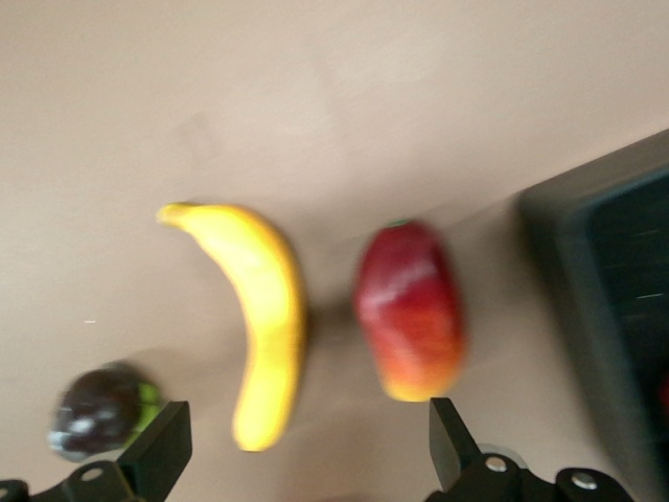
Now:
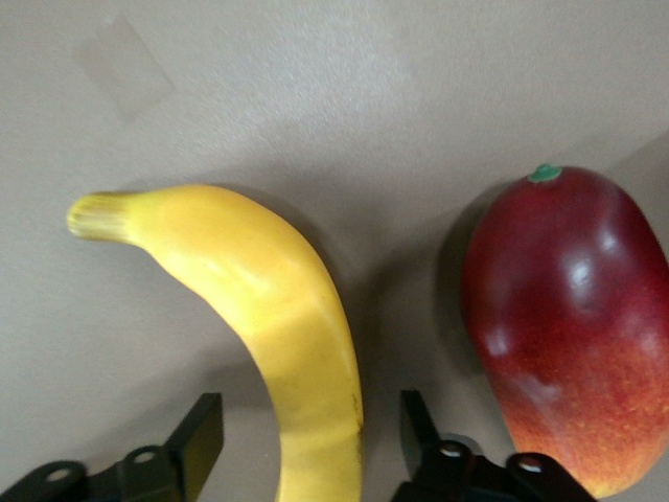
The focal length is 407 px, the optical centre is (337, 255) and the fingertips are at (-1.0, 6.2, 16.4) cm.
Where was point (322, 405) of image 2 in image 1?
[276, 326]
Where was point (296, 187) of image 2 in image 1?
[282, 210]
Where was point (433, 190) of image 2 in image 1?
[353, 222]
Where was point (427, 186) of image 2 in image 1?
[350, 220]
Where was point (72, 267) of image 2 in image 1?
[154, 241]
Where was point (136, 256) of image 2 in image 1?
[187, 238]
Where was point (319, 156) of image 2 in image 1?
[296, 195]
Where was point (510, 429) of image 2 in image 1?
[375, 360]
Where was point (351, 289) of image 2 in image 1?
[308, 272]
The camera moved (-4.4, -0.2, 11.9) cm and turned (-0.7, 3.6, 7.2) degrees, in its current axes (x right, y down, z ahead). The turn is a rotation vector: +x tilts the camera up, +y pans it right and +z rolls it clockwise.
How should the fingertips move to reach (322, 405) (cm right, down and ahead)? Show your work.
Match in image 1: (276, 326)
Lens distortion: small
With the camera's turn undone = (276, 326) rotated by (0.7, -3.6, -7.2) degrees = (259, 330)
Parallax in y = 330 - 405 = -75 px
Pixels from centre = 330 - 255 = 75 px
Depth = (focal length * move down - pixels from centre * move ahead) / parallax = (407 * (-0.2) - 75 * 11.9) / (-75) = (-81.4 - 892.5) / (-75) = -973.9 / (-75) = 13.0 cm
Right of the camera = (x - centre x) * depth / focal length = (322 - 337) * 13.0 / 407 = -0.5 cm
Down from the camera = (y - centre y) * depth / focal length = (405 - 255) * 13.0 / 407 = 4.8 cm
Offset = (right, down, depth) - fingertips = (-0.5, 4.8, 13.0) - (-1.0, 6.2, 16.4) = (0.5, -1.4, -3.4) cm
Between the fingers? maybe
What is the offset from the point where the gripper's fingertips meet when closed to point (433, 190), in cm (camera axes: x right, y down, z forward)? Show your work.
Match in image 1: (353, 222)
Lens distortion: small
With the camera's turn undone = (353, 222) rotated by (0.7, -3.6, -7.2) degrees = (323, 217)
Parallax in x = 323 - 433 = -110 px
Pixels from centre = 323 - 337 = -14 px
Depth = (focal length * move right - pixels from centre * move ahead) / parallax = (407 * (-4.4) - (-14) * 11.9) / (-110) = (-1790.8 - (-166.6)) / (-110) = -1624.2 / (-110) = 14.8 cm
Right of the camera = (x - centre x) * depth / focal length = (433 - 337) * 14.8 / 407 = 3.5 cm
Down from the camera = (y - centre y) * depth / focal length = (190 - 255) * 14.8 / 407 = -2.4 cm
Offset = (right, down, depth) - fingertips = (3.5, -2.4, 14.8) - (-1.0, 6.2, 16.4) = (4.5, -8.6, -1.6) cm
Between the fingers? no
